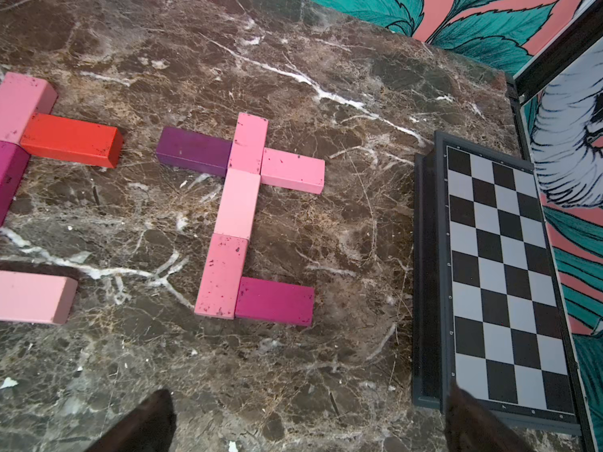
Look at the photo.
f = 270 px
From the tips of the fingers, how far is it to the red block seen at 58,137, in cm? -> It's 26.5 cm.
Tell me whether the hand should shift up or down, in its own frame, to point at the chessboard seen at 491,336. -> In the gripper frame, pointing straight at the chessboard seen at 491,336 requires the gripper to move down.
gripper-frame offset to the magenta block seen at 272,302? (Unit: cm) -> The TCP reaches the magenta block seen at 272,302 after a tool-frame translation of 3.0 cm left, 4.4 cm down and 11.1 cm forward.
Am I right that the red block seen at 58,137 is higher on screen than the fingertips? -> Yes.
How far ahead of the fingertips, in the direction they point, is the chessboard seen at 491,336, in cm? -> I'd say 11.0 cm.
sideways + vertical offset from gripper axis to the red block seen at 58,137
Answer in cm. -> To line the gripper up with the red block seen at 58,137 in its own frame, it should move 19.9 cm left and 6.5 cm up.
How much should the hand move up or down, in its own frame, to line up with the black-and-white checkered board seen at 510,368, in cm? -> The up/down offset of the black-and-white checkered board seen at 510,368 from the tool axis, in the tool frame, is 9.4 cm down.
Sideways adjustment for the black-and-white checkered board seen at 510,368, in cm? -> Close to 16.5 cm right.
